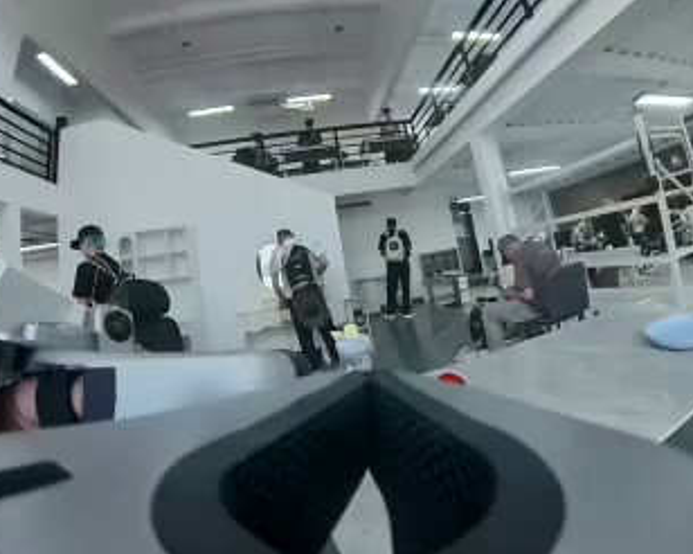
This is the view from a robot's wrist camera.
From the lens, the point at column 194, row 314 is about 4117 millimetres away.
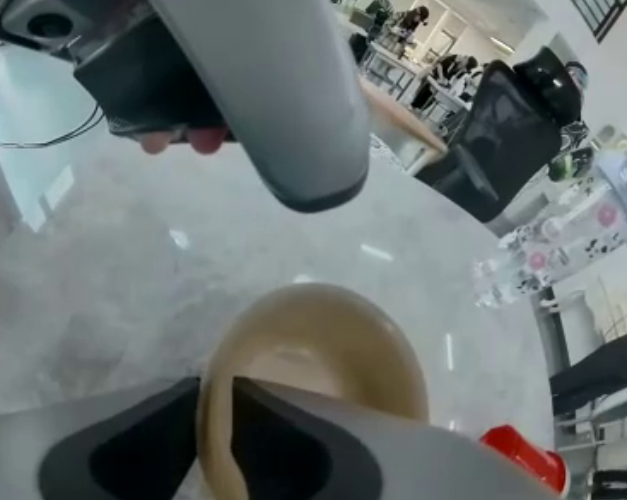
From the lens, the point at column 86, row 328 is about 97 millimetres away.
